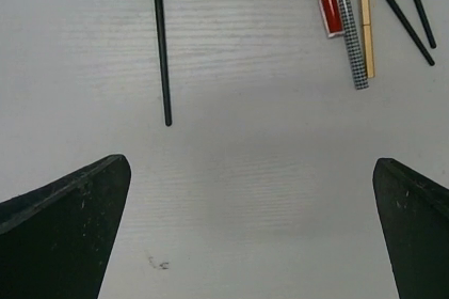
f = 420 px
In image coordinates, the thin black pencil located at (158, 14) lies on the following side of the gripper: left.
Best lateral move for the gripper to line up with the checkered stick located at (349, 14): right.
